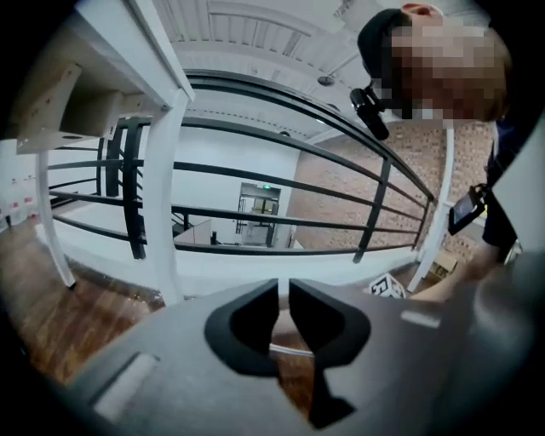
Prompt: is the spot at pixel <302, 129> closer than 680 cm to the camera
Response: Yes

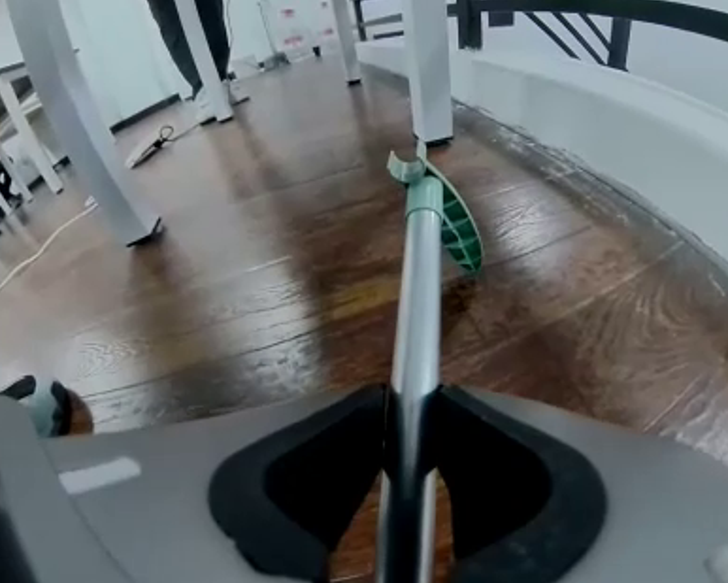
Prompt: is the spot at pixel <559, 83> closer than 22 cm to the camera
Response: No

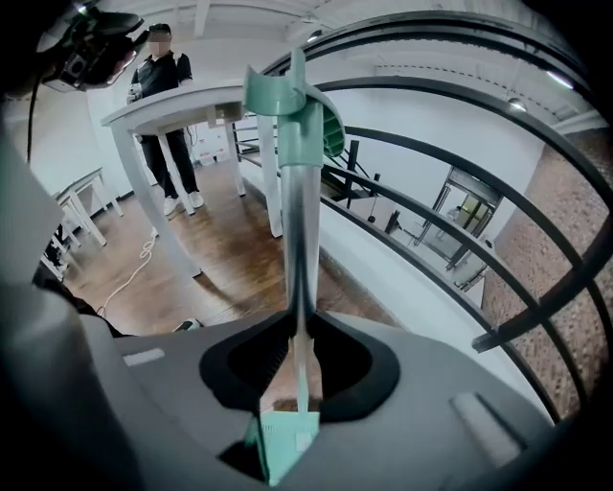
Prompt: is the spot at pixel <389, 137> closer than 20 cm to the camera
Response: No

